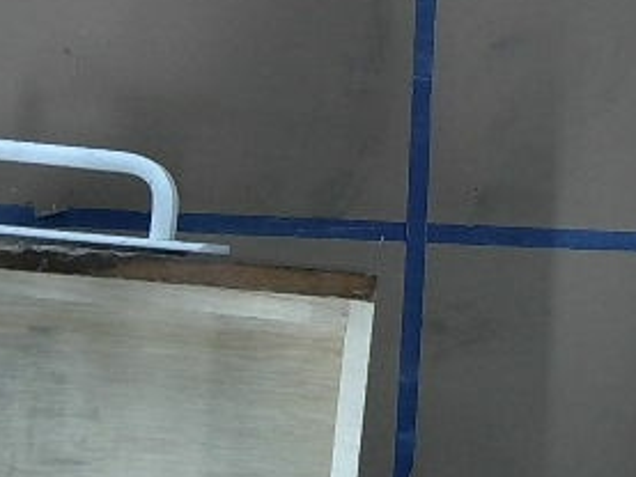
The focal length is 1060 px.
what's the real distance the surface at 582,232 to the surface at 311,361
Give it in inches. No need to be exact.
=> roughly 7 inches
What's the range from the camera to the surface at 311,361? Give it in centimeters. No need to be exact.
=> roughly 42 centimeters
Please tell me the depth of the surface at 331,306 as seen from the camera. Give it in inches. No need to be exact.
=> roughly 15 inches
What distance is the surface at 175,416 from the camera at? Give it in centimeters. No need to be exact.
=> roughly 43 centimeters
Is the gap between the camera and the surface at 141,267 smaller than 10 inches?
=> no
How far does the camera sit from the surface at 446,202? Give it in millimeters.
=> roughly 528 millimeters
